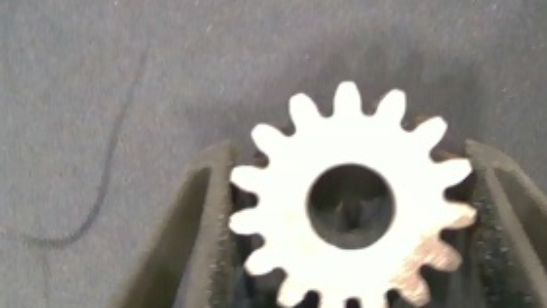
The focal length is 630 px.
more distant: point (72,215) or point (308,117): point (72,215)
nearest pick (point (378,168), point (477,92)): point (378,168)
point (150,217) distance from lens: 0.136 meters
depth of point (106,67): 0.135 meters
